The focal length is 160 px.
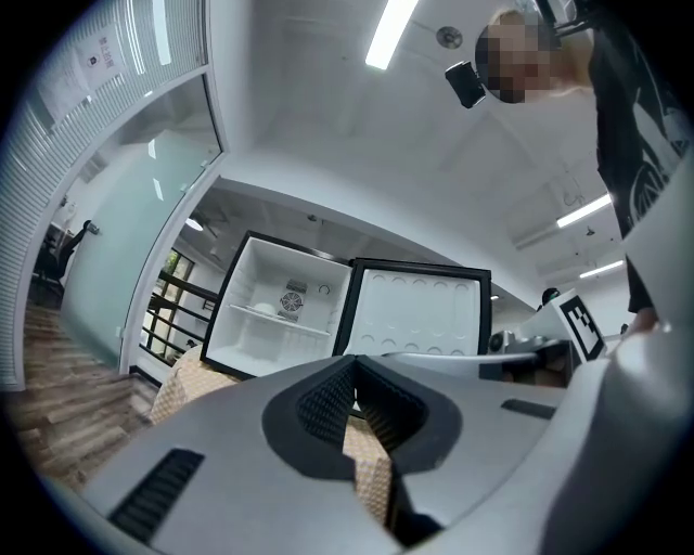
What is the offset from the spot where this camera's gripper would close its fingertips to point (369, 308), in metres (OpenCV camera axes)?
(0.047, 0.034, 0.345)

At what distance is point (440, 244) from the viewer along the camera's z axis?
2025 mm

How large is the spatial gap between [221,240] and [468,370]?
15.615ft

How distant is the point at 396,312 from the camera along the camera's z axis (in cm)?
43.1

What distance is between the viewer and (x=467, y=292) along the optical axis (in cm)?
39.0

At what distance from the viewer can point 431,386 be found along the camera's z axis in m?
0.064

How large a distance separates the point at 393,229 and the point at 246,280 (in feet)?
5.504

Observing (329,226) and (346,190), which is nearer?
(346,190)

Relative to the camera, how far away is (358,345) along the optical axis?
425mm

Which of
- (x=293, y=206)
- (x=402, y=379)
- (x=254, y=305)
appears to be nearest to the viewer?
(x=402, y=379)

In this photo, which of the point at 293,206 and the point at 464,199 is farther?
the point at 464,199

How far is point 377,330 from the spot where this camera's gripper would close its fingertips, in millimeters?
336

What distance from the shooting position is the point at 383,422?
77 millimetres

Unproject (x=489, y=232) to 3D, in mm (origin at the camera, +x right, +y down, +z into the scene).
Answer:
(2531, -820, 2384)

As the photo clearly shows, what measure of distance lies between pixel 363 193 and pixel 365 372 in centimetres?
208.3

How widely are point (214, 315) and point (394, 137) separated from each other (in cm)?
246.5

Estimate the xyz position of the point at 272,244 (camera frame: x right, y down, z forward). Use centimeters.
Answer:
(-25.9, -11.2, 51.7)

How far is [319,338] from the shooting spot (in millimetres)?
666

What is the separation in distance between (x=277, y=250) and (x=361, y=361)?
0.548m

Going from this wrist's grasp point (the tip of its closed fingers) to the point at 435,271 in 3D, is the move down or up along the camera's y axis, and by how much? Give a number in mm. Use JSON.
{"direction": "up", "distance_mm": 71}

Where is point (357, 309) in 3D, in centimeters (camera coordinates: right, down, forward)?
(2.2, 9.0, 45.8)

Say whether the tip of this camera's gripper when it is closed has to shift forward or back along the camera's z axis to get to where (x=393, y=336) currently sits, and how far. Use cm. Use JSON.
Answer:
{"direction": "forward", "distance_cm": 30.1}

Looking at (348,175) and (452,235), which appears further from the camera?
(452,235)

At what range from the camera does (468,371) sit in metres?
0.068

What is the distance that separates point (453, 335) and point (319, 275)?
532mm

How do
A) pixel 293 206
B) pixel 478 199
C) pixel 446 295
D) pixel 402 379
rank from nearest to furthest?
pixel 402 379 < pixel 446 295 < pixel 293 206 < pixel 478 199

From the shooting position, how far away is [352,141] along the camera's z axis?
74.34 inches
